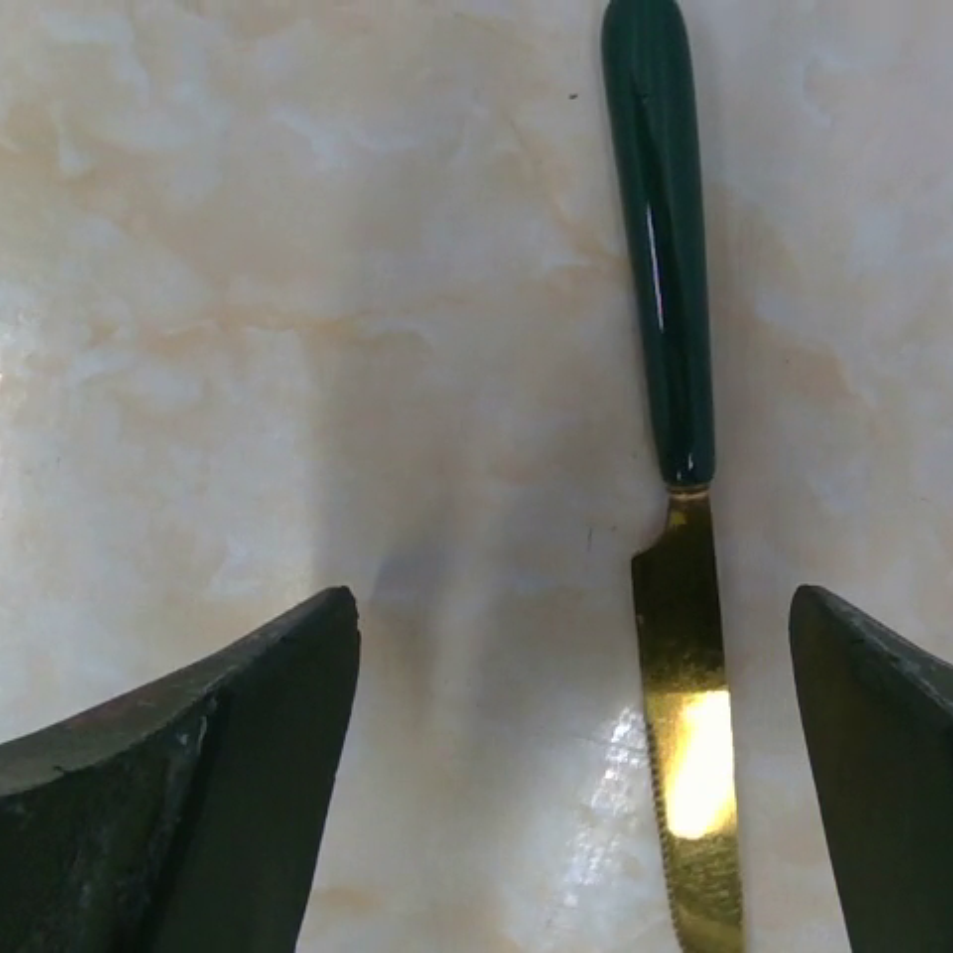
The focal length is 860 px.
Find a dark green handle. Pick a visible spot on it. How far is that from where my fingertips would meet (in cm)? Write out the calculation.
Where the fingertips would meet: at (573, 601), depth: about 14.9 cm
Dark green handle: at (646, 38), depth: about 13.7 cm
Ahead = object depth - fingertip depth = 13.7 - 14.9 = -1.2 cm
Right of the fingertips: about 1.2 cm
Down from the fingertips: about -9.2 cm
Total distance = sqrt(ahead^2 + right^2 + down^2) = sqrt((-1.2)^2 + 1.2^2 + (-9.2)^2) = 9.4 cm
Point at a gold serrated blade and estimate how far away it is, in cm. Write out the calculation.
Location: (674, 566)
Opposite edges: (647, 728), (730, 720)
Size in the image = sqrt((730 - 647)^2 + (728 - 720)^2) = 83 px
True size: about 1.6 cm
Distance = focal length * true size / size in the image = 860 * 1.6 / 83 = 16.6 cm
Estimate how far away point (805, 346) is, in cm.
15.7
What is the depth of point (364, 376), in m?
0.152
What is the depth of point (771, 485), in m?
0.161
